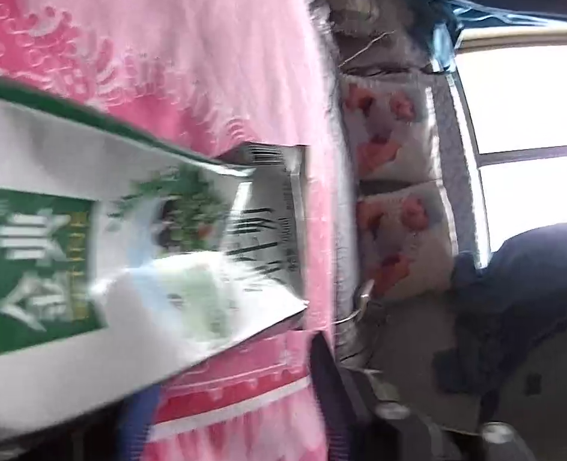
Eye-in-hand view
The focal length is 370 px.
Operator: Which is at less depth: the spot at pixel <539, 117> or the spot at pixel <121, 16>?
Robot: spot at pixel <121, 16>
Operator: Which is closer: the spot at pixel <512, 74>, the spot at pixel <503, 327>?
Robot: spot at pixel <503, 327>
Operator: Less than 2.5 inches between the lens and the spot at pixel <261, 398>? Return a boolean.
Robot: False
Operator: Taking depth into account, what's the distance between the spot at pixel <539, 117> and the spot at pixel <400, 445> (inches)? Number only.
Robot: 88.5
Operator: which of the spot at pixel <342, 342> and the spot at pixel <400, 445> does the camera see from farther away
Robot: spot at pixel <342, 342>
